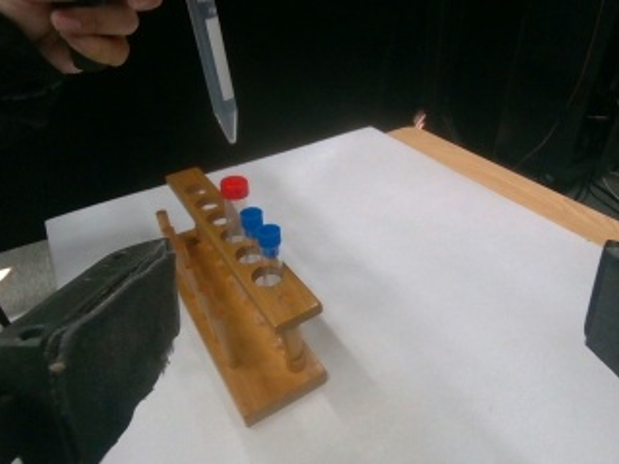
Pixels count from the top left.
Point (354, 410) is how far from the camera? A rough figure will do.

Approximately 30 centimetres.

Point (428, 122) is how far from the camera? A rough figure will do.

Approximately 170 centimetres.

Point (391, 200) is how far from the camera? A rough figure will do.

Approximately 53 centimetres.

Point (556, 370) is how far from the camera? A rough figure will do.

Approximately 32 centimetres.

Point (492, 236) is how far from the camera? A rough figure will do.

Approximately 46 centimetres.

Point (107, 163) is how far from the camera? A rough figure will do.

Approximately 127 centimetres.

